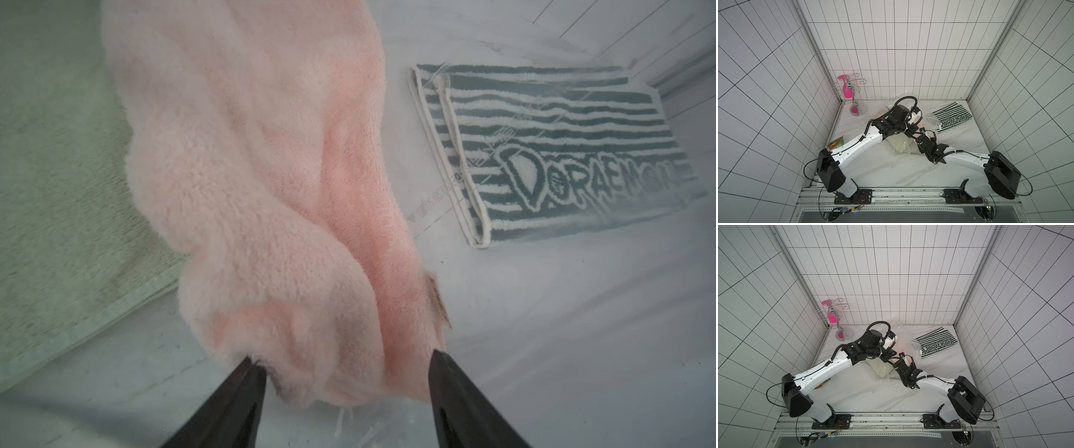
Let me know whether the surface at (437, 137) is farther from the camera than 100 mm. Yes.
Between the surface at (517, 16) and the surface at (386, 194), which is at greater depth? I'd go with the surface at (517, 16).
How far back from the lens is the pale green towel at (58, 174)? It's roughly 137 mm from the lens.
